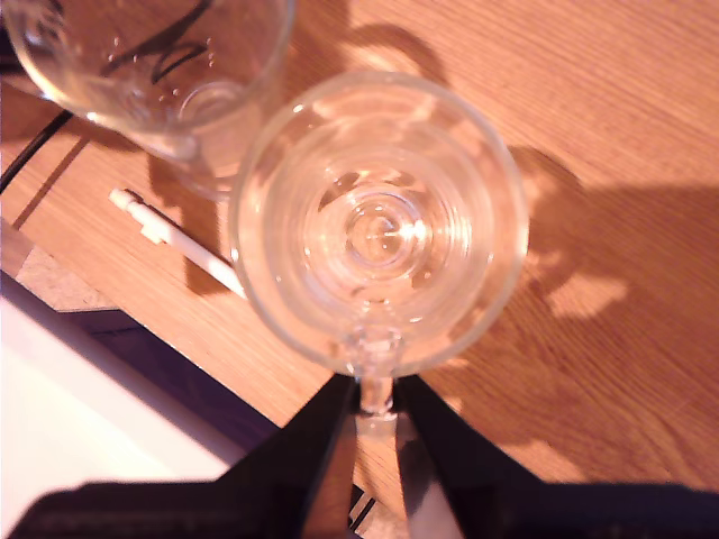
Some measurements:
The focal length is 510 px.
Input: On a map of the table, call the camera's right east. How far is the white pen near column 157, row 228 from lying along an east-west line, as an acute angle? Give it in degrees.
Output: 34
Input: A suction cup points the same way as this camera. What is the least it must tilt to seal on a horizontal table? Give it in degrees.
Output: 8
